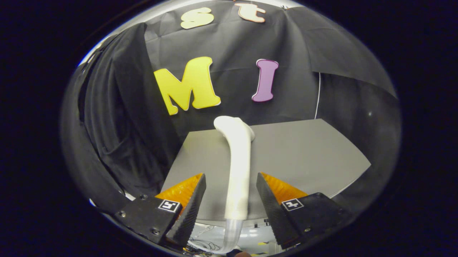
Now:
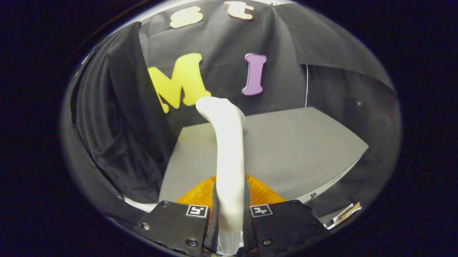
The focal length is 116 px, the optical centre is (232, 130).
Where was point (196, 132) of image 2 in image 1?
[202, 138]
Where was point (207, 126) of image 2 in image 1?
[214, 132]
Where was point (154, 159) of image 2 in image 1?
[157, 162]
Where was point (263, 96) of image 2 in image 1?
[273, 102]
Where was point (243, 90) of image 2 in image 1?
[253, 97]
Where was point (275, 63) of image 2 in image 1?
[287, 69]
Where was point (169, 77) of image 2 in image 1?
[180, 79]
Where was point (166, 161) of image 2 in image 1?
[169, 164]
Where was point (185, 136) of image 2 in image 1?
[191, 141]
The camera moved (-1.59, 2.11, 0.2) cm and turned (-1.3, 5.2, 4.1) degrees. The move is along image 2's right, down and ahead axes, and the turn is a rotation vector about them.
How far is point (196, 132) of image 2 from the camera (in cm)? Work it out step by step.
In image 1: (202, 138)
Lens distortion: small
Without the rotation = (202, 138) rotated by (1.3, -5.2, -4.1) degrees = (191, 138)
Parallax in y = 138 − 132 = 6 px, too small to triangulate
Depth by eye ≈ 31.1 cm
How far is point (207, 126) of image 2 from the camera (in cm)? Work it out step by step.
In image 1: (214, 132)
Lens distortion: small
Without the rotation = (214, 132) rotated by (1.3, -5.2, -4.1) degrees = (203, 131)
Parallax in y = 131 − 126 = 5 px, too small to triangulate
Depth by eye ≈ 33.7 cm
